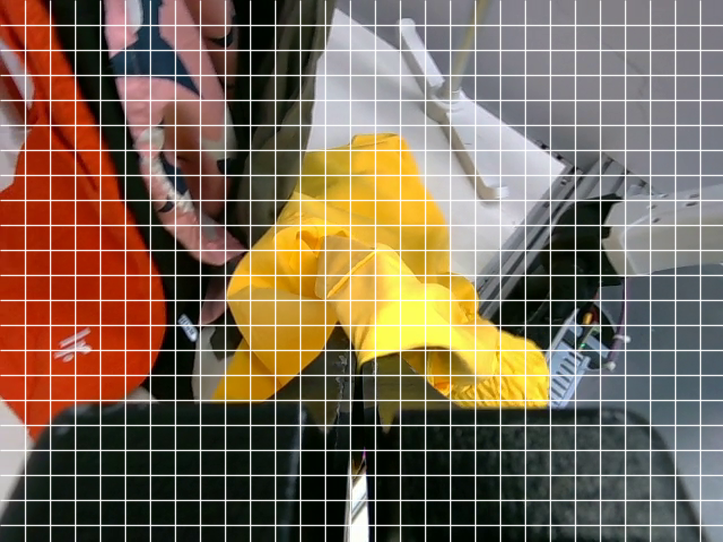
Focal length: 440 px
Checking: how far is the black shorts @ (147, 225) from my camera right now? I'd say 30.5 cm.
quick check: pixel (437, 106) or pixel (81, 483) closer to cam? Pixel (81, 483), I think.
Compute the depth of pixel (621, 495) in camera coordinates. It's roughly 2.9 cm from the lens.
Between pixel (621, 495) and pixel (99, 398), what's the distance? About 42.3 cm apart.
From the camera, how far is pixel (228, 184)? The depth is 37.2 cm.
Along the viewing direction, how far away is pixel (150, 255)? Roughly 32.7 cm from the viewpoint.
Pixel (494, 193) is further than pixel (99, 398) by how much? About 21.4 cm.
